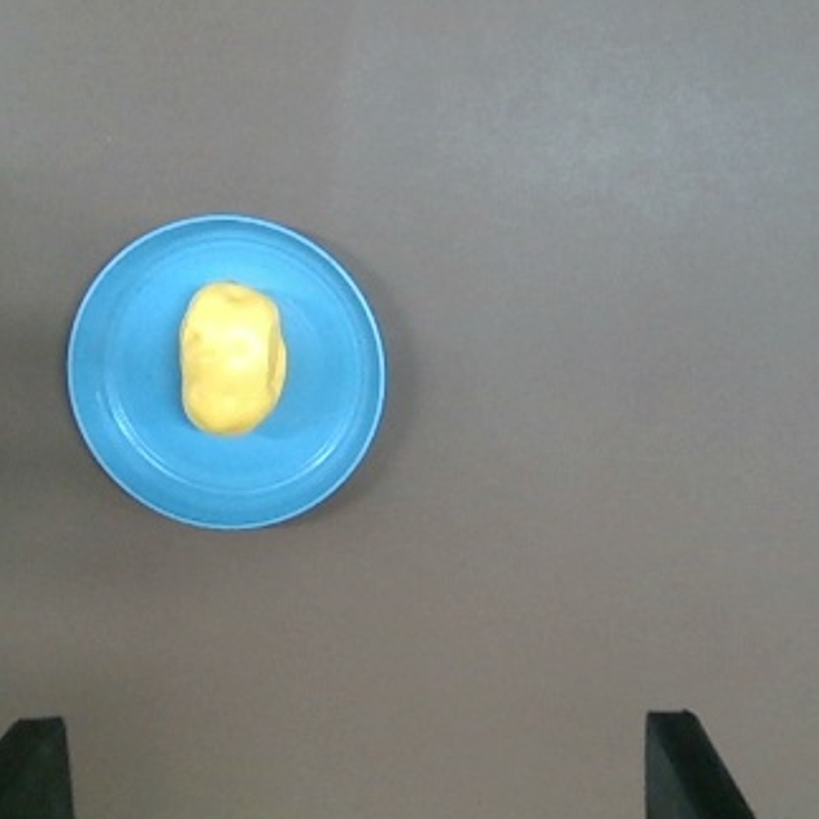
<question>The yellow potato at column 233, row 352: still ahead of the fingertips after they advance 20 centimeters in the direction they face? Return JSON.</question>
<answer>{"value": true}</answer>
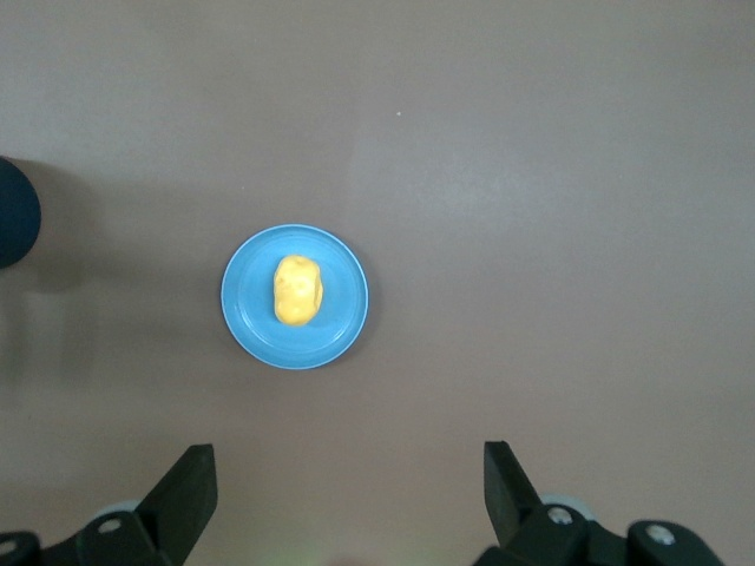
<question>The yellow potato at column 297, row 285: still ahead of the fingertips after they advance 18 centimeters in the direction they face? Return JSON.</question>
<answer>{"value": true}</answer>
